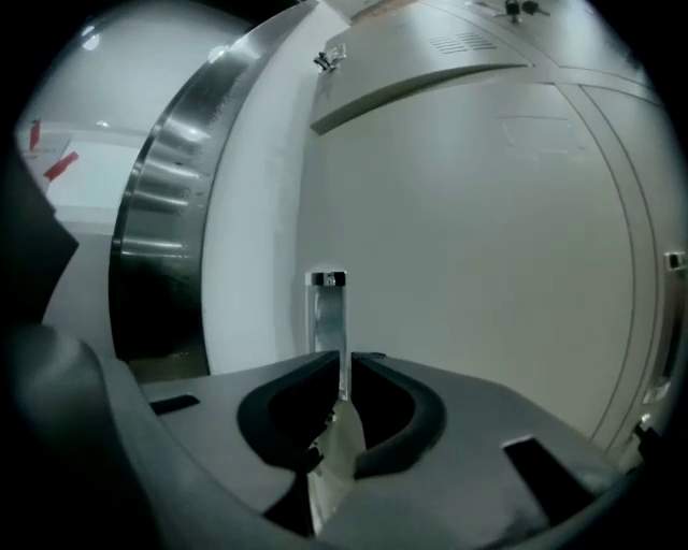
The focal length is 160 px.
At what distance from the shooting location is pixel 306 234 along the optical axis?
0.536ft

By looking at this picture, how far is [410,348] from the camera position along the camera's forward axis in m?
0.104

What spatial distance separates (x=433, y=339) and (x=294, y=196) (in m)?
0.201

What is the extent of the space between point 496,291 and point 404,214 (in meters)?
0.089

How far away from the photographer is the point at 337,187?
5.94 inches

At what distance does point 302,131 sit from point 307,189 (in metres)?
0.104

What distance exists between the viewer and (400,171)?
0.131m

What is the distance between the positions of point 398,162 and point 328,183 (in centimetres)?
7.2

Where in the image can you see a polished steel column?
(173,216)

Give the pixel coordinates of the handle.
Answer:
(329, 305)

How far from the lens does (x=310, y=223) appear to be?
0.529ft

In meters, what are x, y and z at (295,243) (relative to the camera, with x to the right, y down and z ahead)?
(-0.055, -0.034, 0.173)

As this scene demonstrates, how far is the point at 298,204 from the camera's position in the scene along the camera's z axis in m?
0.174

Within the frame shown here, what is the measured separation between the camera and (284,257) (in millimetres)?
182

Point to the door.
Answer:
(472, 247)

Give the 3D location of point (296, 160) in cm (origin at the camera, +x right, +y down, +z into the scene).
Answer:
(-6.3, -14.7, 18.1)

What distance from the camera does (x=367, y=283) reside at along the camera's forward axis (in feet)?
0.411
